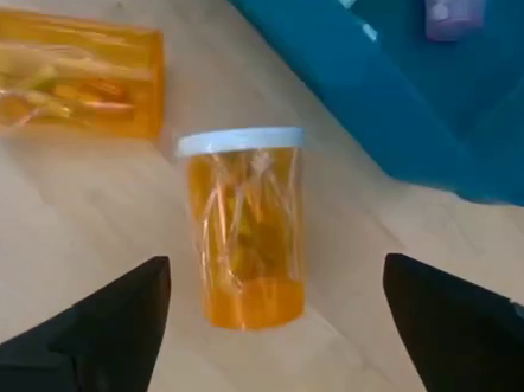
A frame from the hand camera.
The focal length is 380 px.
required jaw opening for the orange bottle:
1.4 in
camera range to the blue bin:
6.8 in
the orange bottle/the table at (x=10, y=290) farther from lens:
The table
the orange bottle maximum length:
2.6 in
